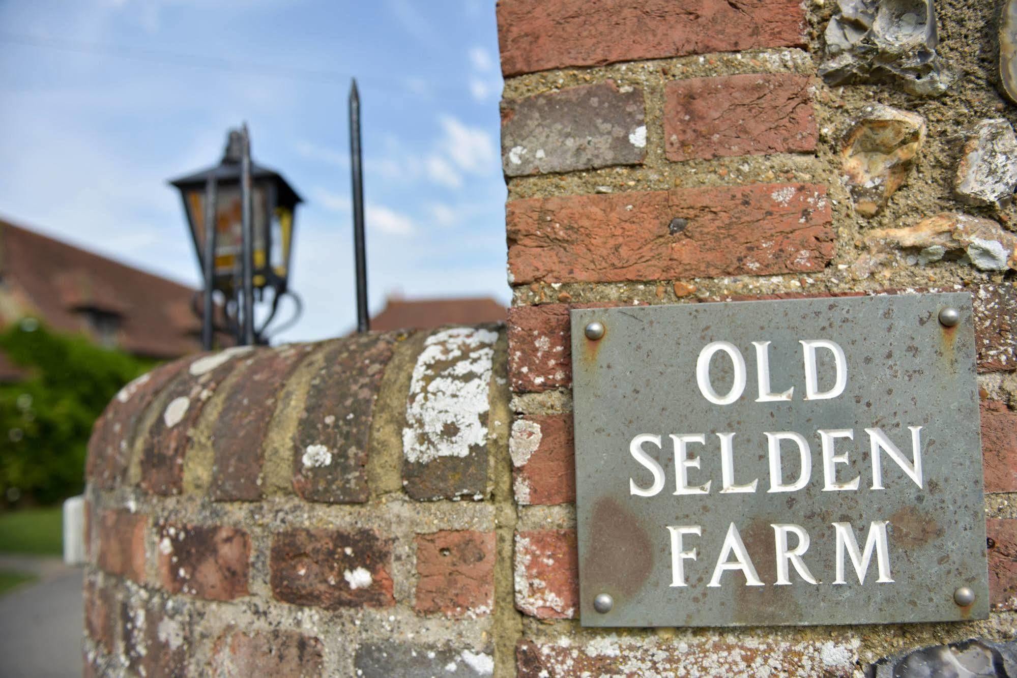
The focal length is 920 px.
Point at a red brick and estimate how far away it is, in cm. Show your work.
Pixel: (670, 233)
Edge pixels: (509, 242), (829, 227)
Apparent size = √((829 − 509)² + (242 − 227)²) = 320 px
True size ≈ 22.4 cm
Depth = focal length × true size / apparent size = 920 × 22.4 / 320 = 64.4 cm
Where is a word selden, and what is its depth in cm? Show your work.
Pixel: (777, 472)
Edge pixels: (631, 443), (922, 486)
Apparent size = √((922 − 631)² + (486 − 443)²) = 294 px
True size ≈ 20.0 cm
Depth = focal length × true size / apparent size = 920 × 20.0 / 294 = 62.6 cm
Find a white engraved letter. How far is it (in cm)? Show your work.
Pixel: (706, 372)
Edge pixels: (717, 342), (723, 404)
Apparent size = √((723 − 717)² + (404 − 342)²) = 62 px
True size ≈ 4.3 cm
Depth = focal length × true size / apparent size = 920 × 4.3 / 62 = 63.8 cm
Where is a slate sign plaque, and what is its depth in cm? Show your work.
Pixel: (778, 464)
Edge pixels: (577, 467), (980, 461)
Apparent size = √((980 − 577)² + (467 − 461)²) = 403 px
True size ≈ 27.4 cm
Depth = focal length × true size / apparent size = 920 × 27.4 / 403 = 62.6 cm
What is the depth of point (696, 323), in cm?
63.6
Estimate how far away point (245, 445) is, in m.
0.72
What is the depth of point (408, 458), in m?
0.67
